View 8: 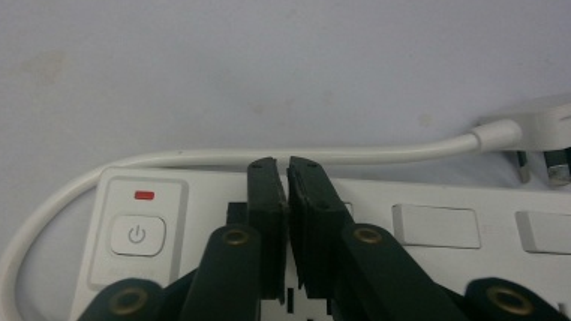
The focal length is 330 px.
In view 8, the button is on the left.
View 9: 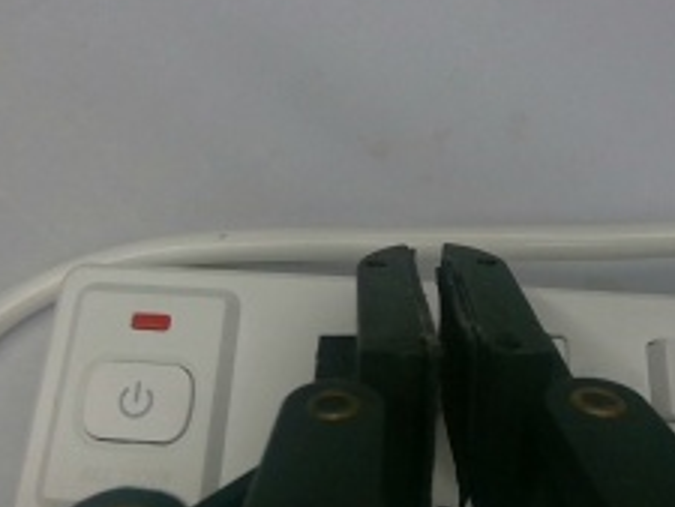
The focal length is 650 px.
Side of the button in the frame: left.
